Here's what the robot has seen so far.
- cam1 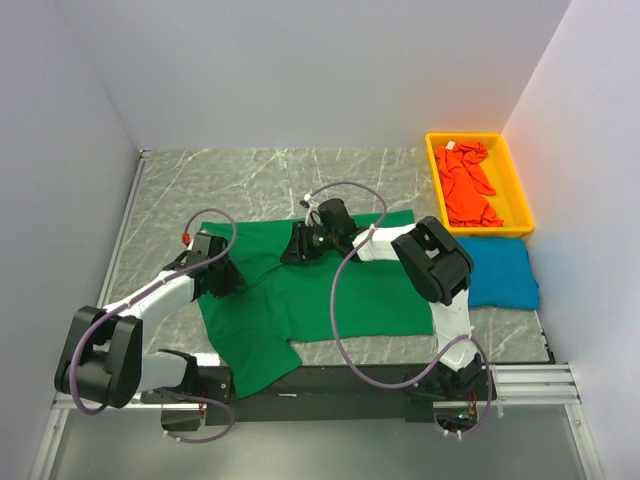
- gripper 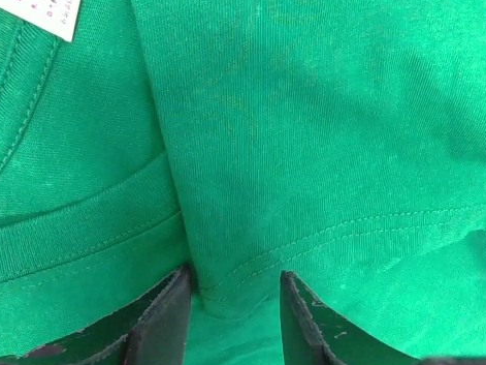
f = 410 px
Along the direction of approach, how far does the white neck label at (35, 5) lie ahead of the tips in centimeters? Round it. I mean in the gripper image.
Approximately 2 cm.
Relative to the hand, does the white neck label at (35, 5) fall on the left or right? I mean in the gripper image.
Left.
